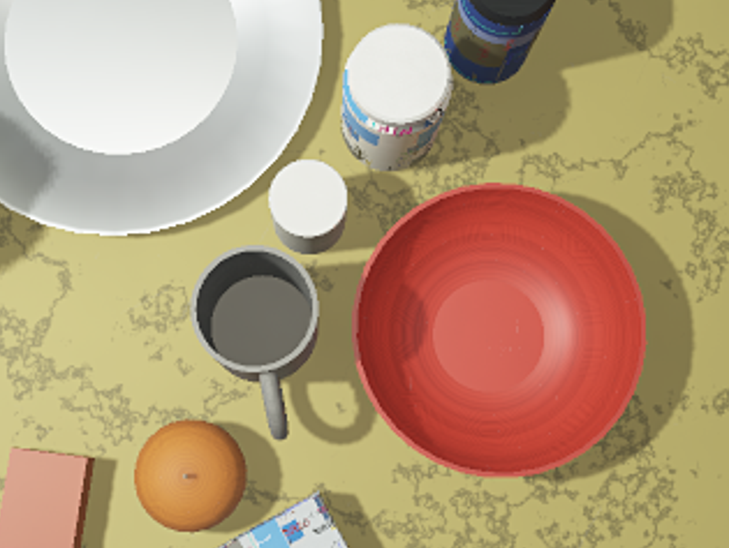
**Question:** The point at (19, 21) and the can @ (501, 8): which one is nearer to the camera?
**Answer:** The point at (19, 21) and the can @ (501, 8) differ in depth, and the closer of them is the can @ (501, 8).

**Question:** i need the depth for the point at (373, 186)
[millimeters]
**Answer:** The point at (373, 186) is at a depth of 911 mm.

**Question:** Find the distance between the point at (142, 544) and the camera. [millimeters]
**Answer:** The distance from the camera to the point at (142, 544) comes out to 880 mm.

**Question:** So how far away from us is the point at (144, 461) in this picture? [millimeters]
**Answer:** Relative to the camera, the point at (144, 461) sits at a depth of 838 mm.

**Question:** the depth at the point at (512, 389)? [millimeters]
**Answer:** The camera sees the point at (512, 389) at a depth of 894 mm.

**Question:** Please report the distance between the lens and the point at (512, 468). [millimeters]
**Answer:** In this image, the depth of the point at (512, 468) is roughly 844 mm.

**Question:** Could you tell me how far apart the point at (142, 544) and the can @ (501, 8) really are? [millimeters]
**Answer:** The direct distance between the point at (142, 544) and the can @ (501, 8) works out to 379 mm.

